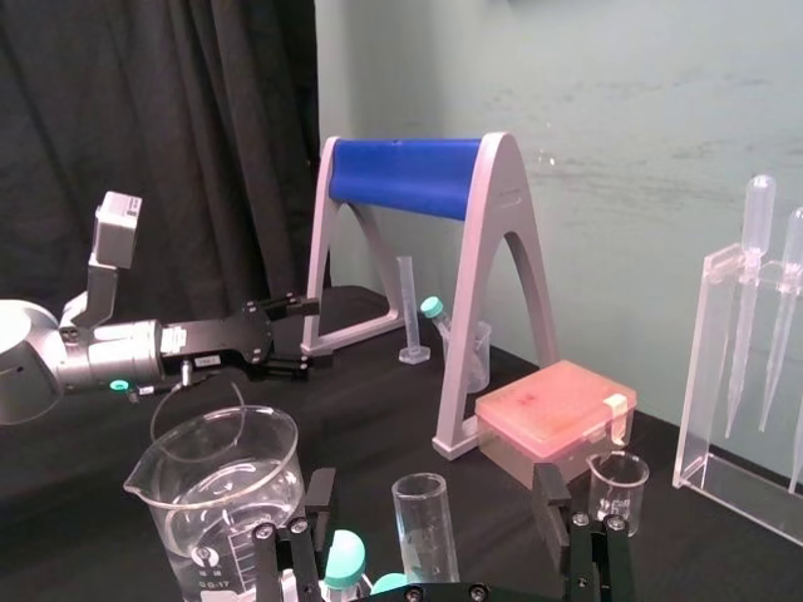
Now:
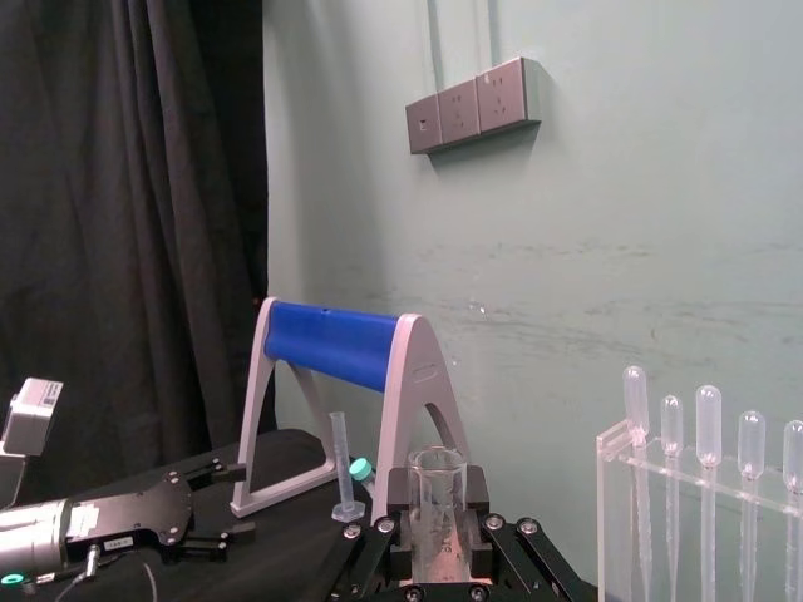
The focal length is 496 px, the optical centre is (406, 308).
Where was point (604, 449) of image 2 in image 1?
[711, 271]
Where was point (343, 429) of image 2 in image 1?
[410, 273]
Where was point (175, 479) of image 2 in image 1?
[252, 309]
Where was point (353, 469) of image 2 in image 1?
[424, 307]
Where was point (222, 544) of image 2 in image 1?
[303, 366]
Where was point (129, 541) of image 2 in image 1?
[217, 359]
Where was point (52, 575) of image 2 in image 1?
[151, 387]
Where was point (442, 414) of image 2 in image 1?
[523, 245]
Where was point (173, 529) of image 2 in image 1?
[257, 350]
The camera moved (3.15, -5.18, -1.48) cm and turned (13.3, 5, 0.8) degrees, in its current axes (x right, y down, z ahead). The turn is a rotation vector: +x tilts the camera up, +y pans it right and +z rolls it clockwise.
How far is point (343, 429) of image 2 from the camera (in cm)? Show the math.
Match in image 1: (410, 273)
Lens distortion: small
Corrected for the turn = (410, 273) rotated by (-13.3, -5, -0.8) degrees = (367, 389)
Shift in y = 389 − 429 = -40 px
Pixels from centre = 389 − 308 = 81 px
Depth = (focal length × move down − pixels from centre × move ahead) ÷ shift = (496 × (-5.18) − 81 × (-1.48)) ÷ (-40) = (-2569.28 − (-119.88)) ÷ (-40) = -2449.4 ÷ (-40) = 61.2 cm
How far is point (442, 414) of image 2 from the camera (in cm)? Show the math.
Match in image 1: (523, 245)
Lens distortion: small
Corrected for the turn = (523, 245) rotated by (-13.3, -5, -0.8) degrees = (478, 360)
Shift in y = 360 − 414 = -54 px
Pixels from centre = 360 − 308 = 52 px
Depth = (focal length × move down − pixels from centre × move ahead) ÷ shift = (496 × (-5.18) − 52 × (-1.48)) ÷ (-54) = (-2569.28 − (-76.96)) ÷ (-54) = -2492.32 ÷ (-54) = 46.2 cm
